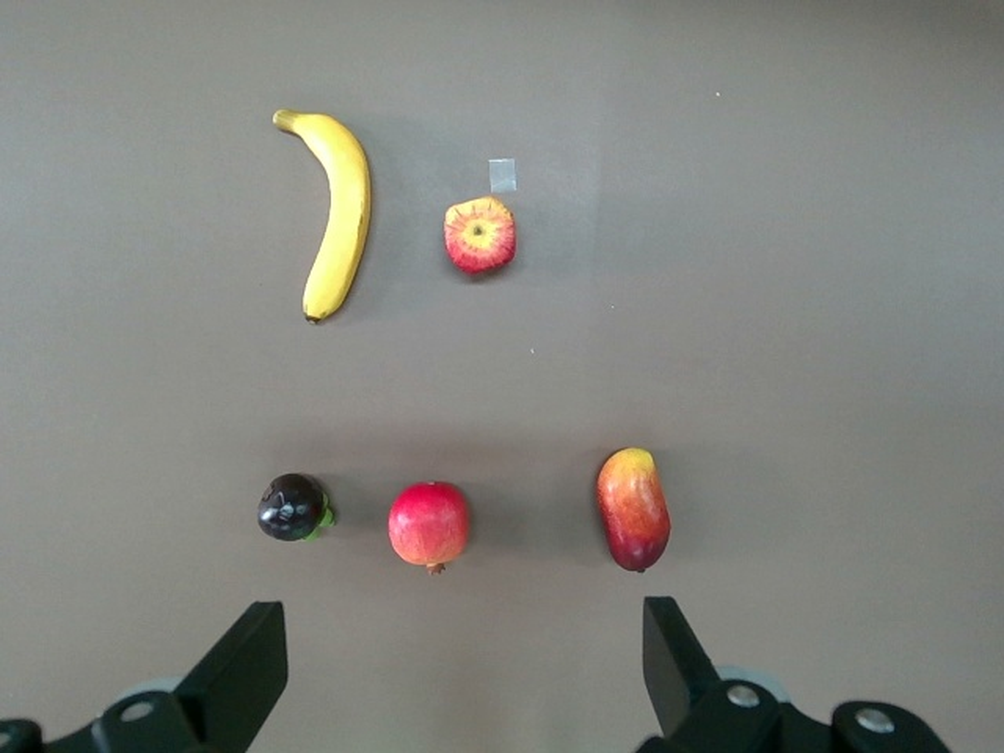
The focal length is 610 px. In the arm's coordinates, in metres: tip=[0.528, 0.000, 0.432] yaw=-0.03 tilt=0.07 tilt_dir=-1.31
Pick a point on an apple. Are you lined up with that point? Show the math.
Apple: pixel (482, 236)
Spot straight below the gripper: (487, 378)
Error right in the picture ≈ 0.000 m
Error up in the picture ≈ 0.131 m
Picture right, in the arm's axes = (cos(yaw), sin(yaw)) = (cos(-0.03), sin(-0.03)) = (1.000, -0.030)
Picture up, in the arm's axes = (-sin(yaw), cos(yaw)) = (0.030, 1.000)
Move = error right · picture right + error up · picture up = 0.000 · (1.000, -0.030) + 0.131 · (0.030, 1.000) = (0.004, 0.131) m
Target = tip + move = (0.528, 0.000) + (0.004, 0.131) = (0.532, 0.131) m
Length of the move = √(0.004² + 0.131²) = 0.131 m
Lined up (within 0.02 m)? 0.131 ≥ 0.02, so no
